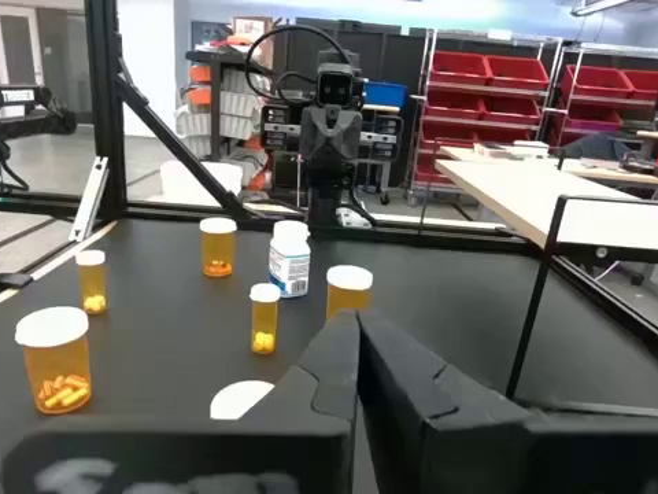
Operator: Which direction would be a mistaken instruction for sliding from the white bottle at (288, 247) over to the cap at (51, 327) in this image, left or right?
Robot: Right.
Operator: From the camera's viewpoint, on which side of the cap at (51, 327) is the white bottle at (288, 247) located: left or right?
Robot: Right.
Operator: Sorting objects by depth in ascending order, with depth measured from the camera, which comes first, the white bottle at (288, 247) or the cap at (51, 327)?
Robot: The cap.
